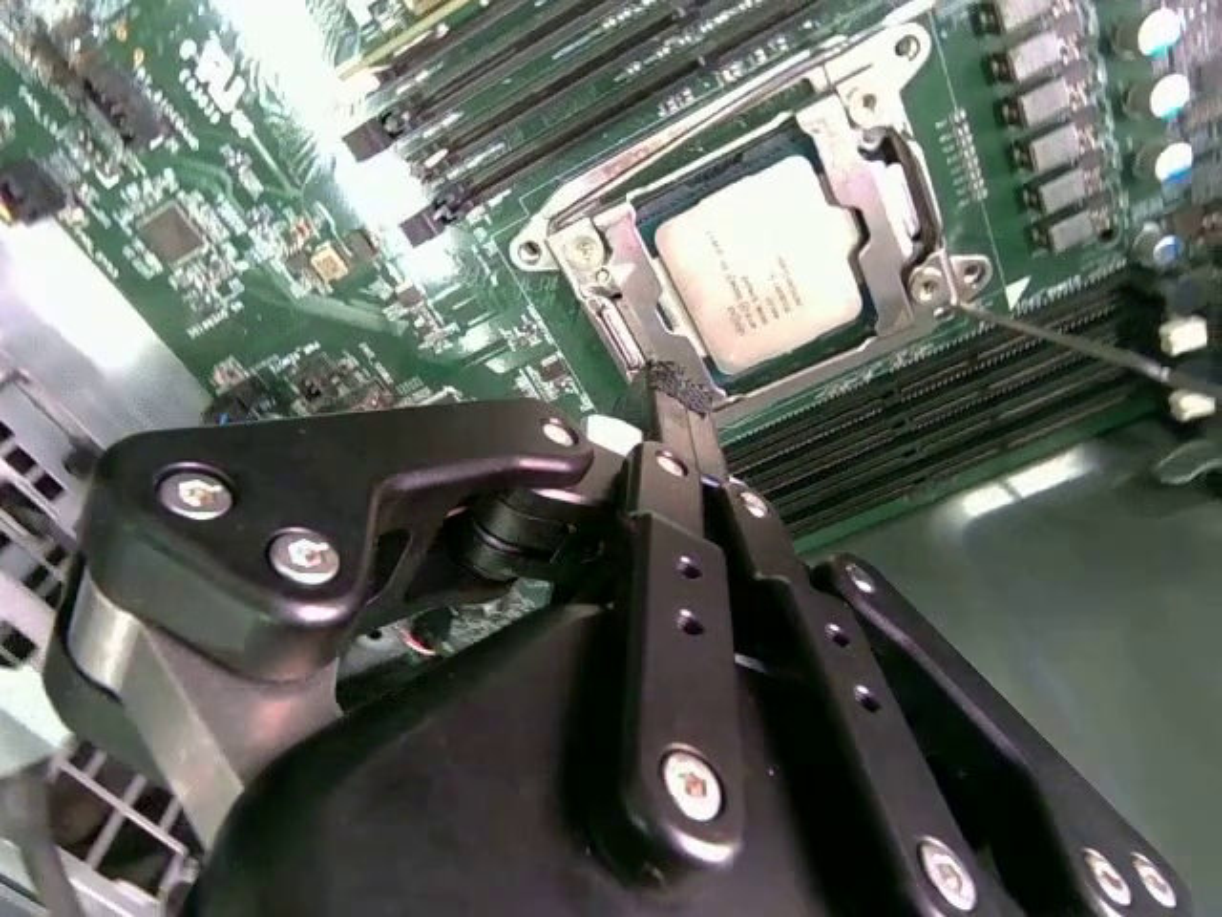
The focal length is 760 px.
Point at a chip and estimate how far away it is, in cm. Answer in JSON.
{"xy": [757, 258], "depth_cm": 17.6}
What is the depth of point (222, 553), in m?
0.07
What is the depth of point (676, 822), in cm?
6.0
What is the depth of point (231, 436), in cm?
8.1
